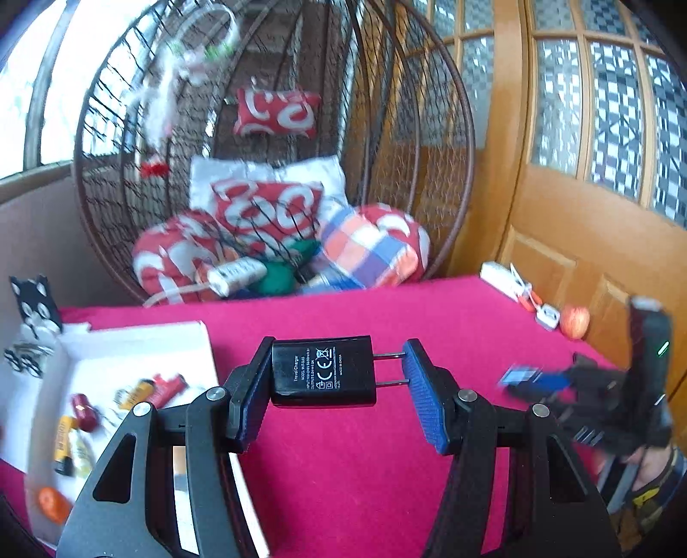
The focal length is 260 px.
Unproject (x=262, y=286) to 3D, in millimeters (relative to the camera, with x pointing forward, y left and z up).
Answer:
(550, 165, -11)

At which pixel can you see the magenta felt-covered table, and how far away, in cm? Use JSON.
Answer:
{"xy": [429, 309], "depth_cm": 51.7}

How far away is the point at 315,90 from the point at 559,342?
3.728 ft

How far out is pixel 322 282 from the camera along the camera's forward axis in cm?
64.0

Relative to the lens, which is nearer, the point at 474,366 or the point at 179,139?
the point at 474,366

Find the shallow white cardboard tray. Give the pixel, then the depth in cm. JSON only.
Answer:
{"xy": [129, 339], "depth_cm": 27.9}

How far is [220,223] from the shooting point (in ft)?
2.435

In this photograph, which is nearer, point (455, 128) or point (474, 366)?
point (474, 366)

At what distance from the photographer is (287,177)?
3.117 feet

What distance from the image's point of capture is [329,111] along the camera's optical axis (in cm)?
91.9

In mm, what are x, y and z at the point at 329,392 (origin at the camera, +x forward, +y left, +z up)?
(90, 4, -40)

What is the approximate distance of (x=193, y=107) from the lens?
660 mm

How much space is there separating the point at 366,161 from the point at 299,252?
0.481 meters

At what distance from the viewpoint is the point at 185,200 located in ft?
2.472

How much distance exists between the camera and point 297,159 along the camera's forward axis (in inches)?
39.09

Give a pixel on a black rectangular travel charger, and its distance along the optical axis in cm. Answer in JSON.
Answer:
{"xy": [322, 371], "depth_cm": 9.5}

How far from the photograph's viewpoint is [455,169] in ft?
2.183

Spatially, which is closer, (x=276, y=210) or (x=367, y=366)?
(x=367, y=366)

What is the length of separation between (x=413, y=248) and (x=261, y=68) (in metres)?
0.861

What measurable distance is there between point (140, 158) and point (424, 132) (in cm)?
88.0
